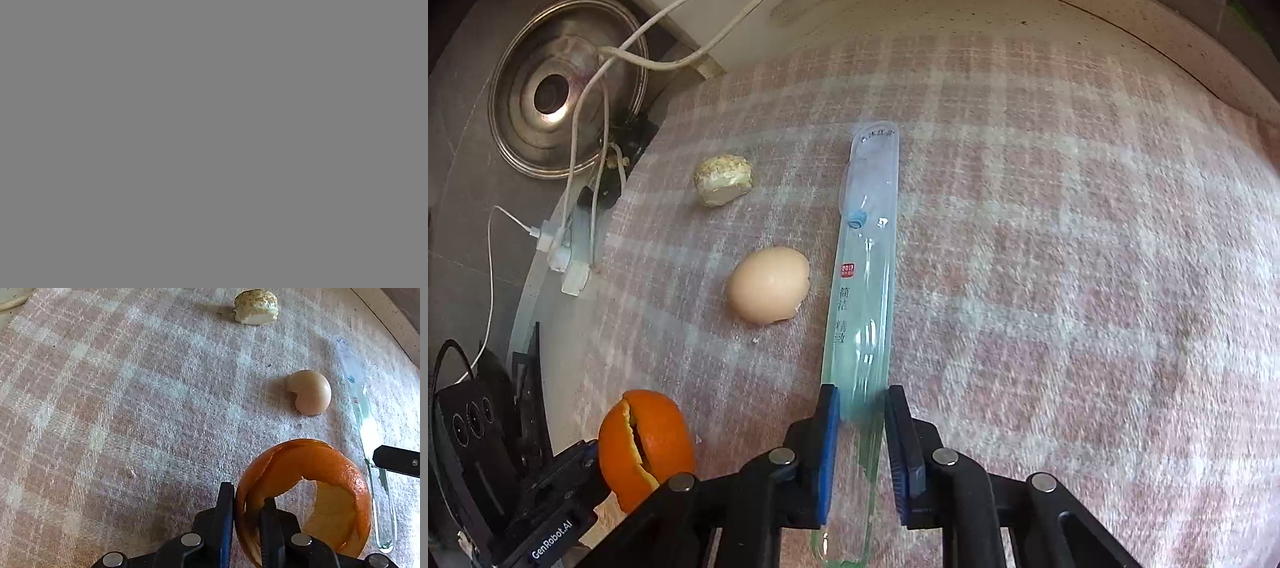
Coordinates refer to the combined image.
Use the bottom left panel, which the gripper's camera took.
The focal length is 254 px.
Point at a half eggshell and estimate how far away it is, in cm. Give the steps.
Position in the image: (310, 391)
Edge pixels: (299, 370), (321, 413)
Span in pixels = √((321 − 299)² + (413 − 370)²) = 48 px
Real span ≈ 3.8 cm
Depth = focal length × real span ÷ span in pixels = 254 × 3.8 ÷ 48 = 20.1 cm
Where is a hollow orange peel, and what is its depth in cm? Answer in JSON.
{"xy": [324, 480], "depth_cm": 10.1}
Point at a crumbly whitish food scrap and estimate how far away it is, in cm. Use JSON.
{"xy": [256, 306], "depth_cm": 19.1}
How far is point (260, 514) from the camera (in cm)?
9.5
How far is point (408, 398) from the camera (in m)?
0.307
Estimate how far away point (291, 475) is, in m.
0.103
